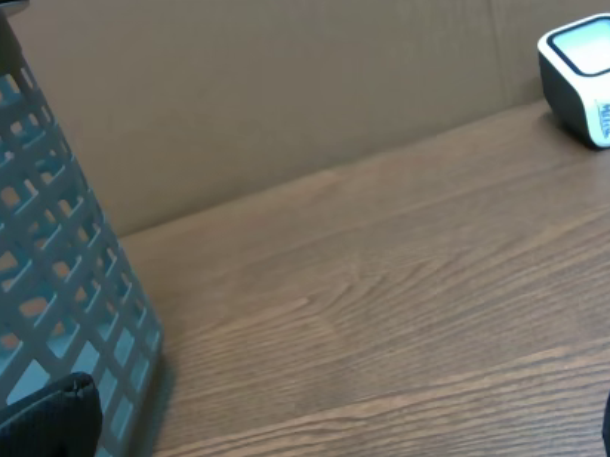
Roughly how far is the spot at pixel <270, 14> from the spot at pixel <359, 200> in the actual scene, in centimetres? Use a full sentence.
A straight line from the spot at pixel <270, 14> to the spot at pixel <359, 200> would be 23.8 cm long.

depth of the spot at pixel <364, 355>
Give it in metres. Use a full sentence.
The estimated depth of the spot at pixel <364, 355> from the camera is 0.332 m.

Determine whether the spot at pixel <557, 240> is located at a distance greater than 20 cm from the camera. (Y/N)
Y

